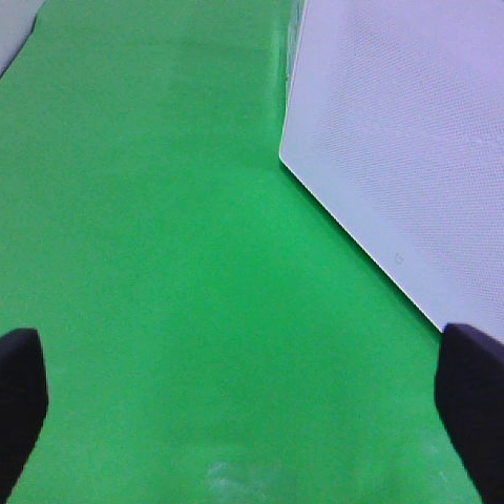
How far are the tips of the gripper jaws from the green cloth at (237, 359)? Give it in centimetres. Looks like 29.5 centimetres.
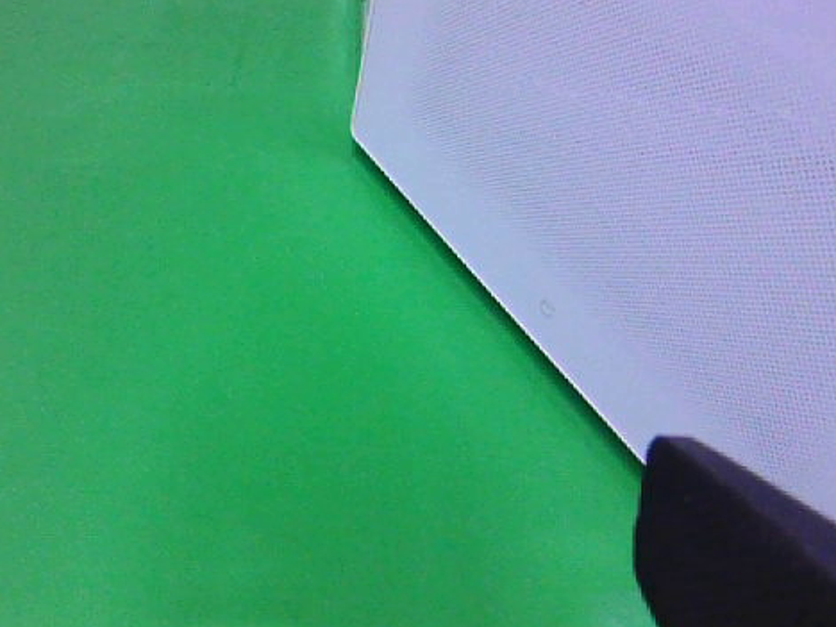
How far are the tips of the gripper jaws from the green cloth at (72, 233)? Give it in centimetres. Looks like 39.2 centimetres.
